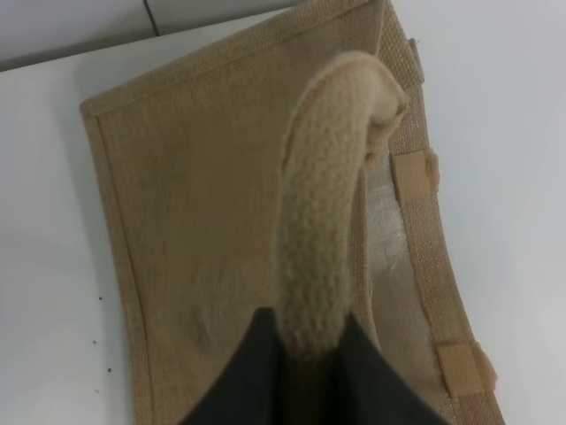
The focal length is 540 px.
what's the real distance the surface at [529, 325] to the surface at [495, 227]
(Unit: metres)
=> 0.065
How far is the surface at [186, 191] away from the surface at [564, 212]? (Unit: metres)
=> 0.256
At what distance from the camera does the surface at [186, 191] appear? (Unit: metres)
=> 0.385
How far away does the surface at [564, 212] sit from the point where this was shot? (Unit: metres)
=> 0.355
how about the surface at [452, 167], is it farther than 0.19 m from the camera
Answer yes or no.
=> yes
